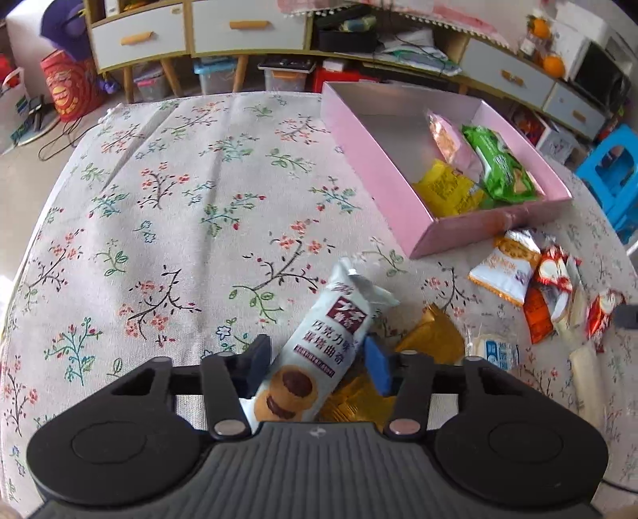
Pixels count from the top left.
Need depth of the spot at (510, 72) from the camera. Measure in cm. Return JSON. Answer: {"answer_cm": 75.4}
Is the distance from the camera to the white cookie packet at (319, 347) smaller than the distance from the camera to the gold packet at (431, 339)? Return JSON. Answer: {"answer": true}
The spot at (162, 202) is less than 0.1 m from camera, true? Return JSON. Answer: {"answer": false}
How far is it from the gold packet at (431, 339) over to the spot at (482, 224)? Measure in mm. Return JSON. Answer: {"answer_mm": 104}
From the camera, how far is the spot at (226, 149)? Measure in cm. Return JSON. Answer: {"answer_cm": 25.3}
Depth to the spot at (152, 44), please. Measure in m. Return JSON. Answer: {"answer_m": 0.655}
